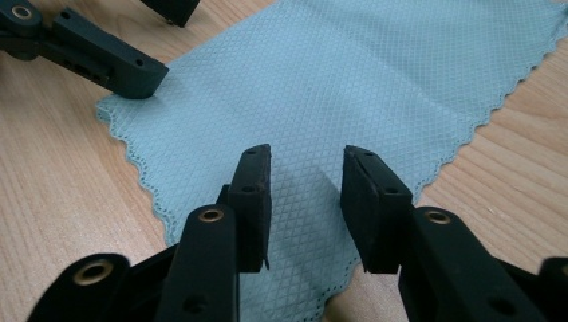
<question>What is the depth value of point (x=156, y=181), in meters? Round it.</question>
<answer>0.12 meters from the camera.</answer>
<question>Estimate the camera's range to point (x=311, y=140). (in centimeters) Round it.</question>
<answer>The depth is 13 centimeters.</answer>
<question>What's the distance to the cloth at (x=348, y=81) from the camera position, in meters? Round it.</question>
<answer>The cloth at (x=348, y=81) sits about 0.14 meters away.</answer>
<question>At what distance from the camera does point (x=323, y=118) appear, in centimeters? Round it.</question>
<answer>Point (x=323, y=118) sits about 13 centimeters away.</answer>
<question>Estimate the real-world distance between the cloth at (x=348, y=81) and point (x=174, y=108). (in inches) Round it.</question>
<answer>The distance is about 3 inches.</answer>
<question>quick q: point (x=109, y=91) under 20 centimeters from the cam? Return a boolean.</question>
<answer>true</answer>
